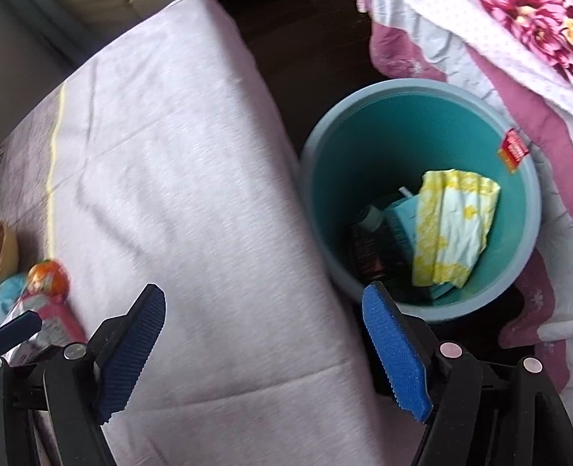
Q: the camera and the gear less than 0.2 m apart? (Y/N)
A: Can't see any gear
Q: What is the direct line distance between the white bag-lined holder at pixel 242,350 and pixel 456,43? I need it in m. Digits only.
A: Not in the image
